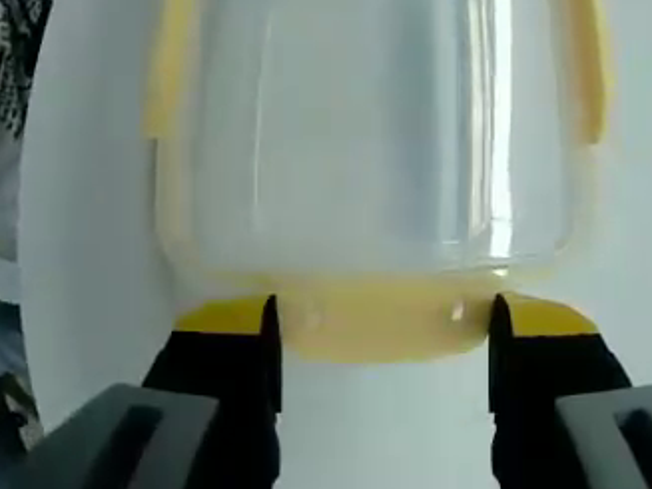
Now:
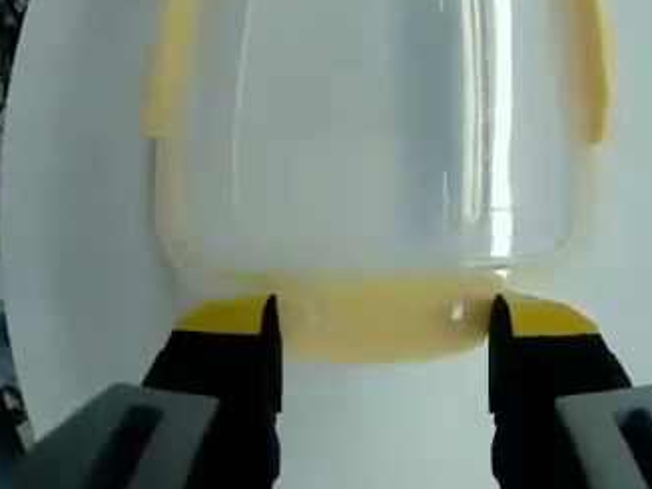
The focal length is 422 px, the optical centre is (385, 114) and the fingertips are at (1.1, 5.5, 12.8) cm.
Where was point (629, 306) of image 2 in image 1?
[629, 308]
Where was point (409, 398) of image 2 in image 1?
[409, 397]
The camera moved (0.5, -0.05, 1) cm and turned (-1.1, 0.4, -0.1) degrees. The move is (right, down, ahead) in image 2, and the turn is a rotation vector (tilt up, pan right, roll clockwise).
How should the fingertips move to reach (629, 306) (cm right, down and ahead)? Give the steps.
Match in image 1: (629, 308)
Lens distortion: too large to triangulate
Depth ≈ 19.5 cm
Right of the camera ≈ 14.0 cm
Down from the camera ≈ 11.0 cm
Offset = (right, down, depth) − fingertips = (14.0, 11.0, 19.5) − (1.1, 5.5, 12.8) = (12.9, 5.5, 6.7) cm
If I closed now, would that point be between the fingertips? no
